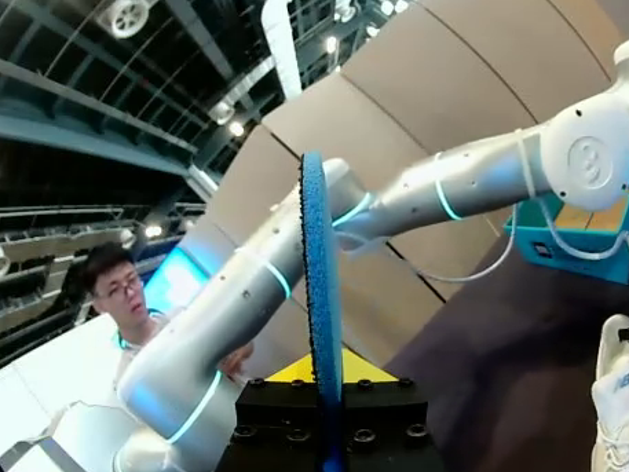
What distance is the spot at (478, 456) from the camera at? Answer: 35.5 centimeters
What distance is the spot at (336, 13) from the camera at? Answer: 524.3 centimeters
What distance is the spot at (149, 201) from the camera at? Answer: 709.5 centimeters
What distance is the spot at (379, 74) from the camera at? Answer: 171.1 centimeters
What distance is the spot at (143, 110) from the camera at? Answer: 510.4 centimeters
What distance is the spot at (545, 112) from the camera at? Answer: 141.4 centimeters
